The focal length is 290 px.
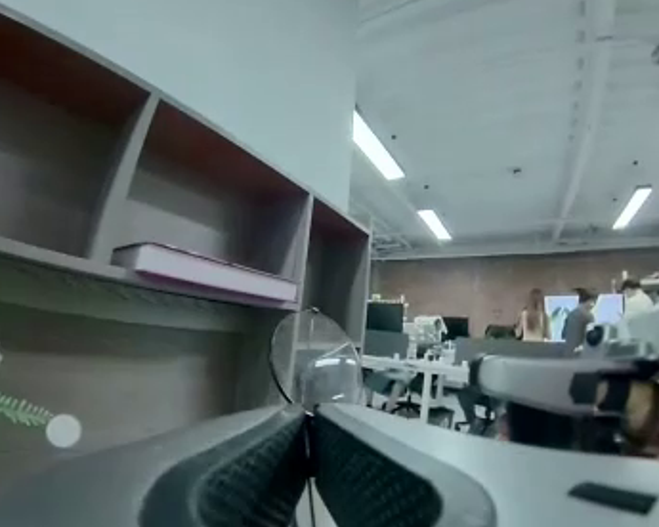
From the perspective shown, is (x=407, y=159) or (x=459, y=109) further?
(x=407, y=159)

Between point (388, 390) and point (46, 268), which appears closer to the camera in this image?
point (46, 268)

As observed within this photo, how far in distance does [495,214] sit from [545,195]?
2.697ft

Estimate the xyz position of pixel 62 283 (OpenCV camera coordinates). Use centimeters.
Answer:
(-33.4, 2.7, 27.4)

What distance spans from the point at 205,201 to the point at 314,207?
0.218m

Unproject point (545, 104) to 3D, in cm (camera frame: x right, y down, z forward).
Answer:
(186.4, -133.6, 197.4)

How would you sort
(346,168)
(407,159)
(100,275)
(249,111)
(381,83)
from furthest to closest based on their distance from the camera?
(407,159), (381,83), (346,168), (249,111), (100,275)

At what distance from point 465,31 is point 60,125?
226.8cm

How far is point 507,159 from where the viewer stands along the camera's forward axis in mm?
2803

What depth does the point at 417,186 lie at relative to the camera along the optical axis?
11.875 ft

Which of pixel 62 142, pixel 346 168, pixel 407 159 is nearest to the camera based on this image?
pixel 62 142

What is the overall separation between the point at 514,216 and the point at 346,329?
14.470 ft

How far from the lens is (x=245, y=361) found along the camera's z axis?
51.6 centimetres

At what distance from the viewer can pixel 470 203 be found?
12.587ft

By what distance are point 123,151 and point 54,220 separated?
0.449 feet

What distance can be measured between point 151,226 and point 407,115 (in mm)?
2612

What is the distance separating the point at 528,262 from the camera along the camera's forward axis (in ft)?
14.357

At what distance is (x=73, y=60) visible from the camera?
0.199 meters

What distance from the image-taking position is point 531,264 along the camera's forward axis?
4.342 m

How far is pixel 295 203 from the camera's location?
52.9cm

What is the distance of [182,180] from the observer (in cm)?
43.6

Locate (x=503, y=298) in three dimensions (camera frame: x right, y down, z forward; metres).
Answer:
(2.910, 0.593, 4.465)

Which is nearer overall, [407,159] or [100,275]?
[100,275]
